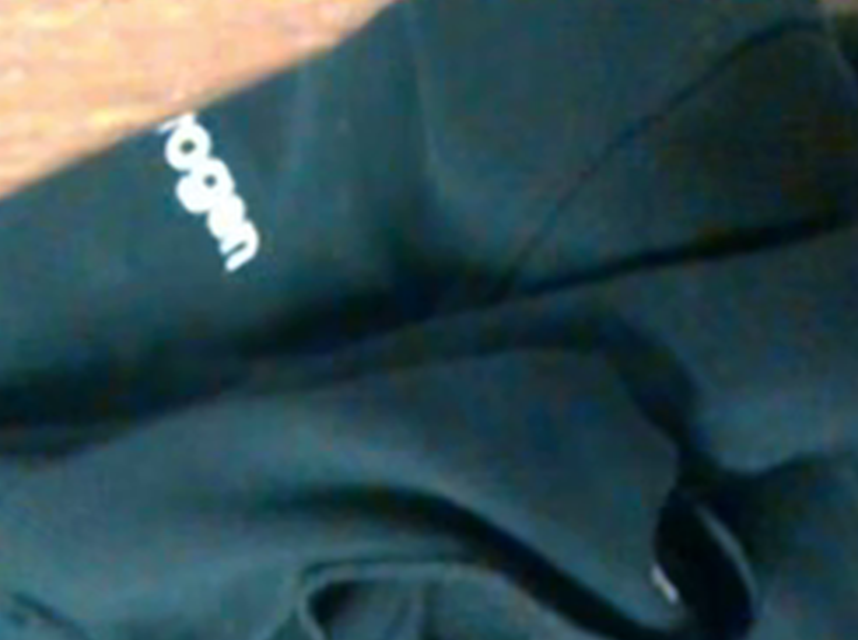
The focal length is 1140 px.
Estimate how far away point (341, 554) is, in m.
0.197
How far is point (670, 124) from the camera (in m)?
0.211
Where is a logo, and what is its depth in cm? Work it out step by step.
Location: (197, 194)
Opposite edges: (170, 120), (244, 267)
Size in the image = √((244 − 170)² + (267 − 120)²) = 165 px
Actual size ≈ 3.8 cm
Depth = focal length × actual size / size in the image = 1140 × 3.8 / 165 = 26.3 cm
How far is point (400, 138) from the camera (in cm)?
23.2
